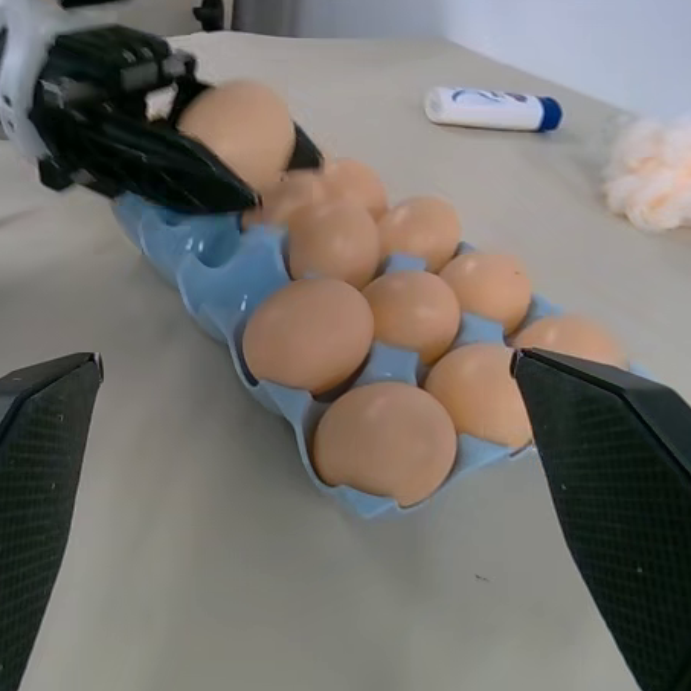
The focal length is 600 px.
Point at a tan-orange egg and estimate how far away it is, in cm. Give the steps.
Location: (415, 305)
Opposite edges: (367, 288), (456, 331)
Apparent size = √((456 - 367)² + (331 - 288)²) = 99 px
True size ≈ 3.8 cm
Depth = focal length × true size / apparent size = 600 × 3.8 / 99 = 23.0 cm
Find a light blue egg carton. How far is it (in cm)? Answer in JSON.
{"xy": [224, 270], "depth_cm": 23.6}
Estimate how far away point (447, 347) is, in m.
0.231
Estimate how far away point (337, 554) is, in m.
0.201
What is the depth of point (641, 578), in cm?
6.9
